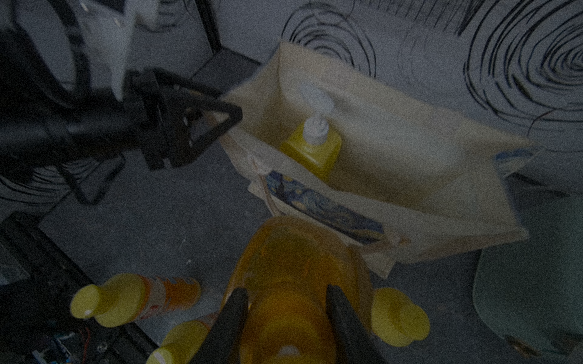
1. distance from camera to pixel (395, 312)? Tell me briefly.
Maybe 8.2 inches.
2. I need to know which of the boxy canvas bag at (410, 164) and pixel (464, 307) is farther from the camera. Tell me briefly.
Pixel (464, 307), it's more distant.
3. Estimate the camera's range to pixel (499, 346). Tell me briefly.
About 14.7 inches from the camera.
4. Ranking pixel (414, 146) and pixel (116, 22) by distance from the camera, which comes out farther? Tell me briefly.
The farther one is pixel (414, 146).
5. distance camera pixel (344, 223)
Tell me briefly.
I'd say 13.5 inches.
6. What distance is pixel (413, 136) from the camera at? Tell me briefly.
It's roughly 11.0 inches from the lens.
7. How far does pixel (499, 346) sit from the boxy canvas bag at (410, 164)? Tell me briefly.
Around 14.6 inches.
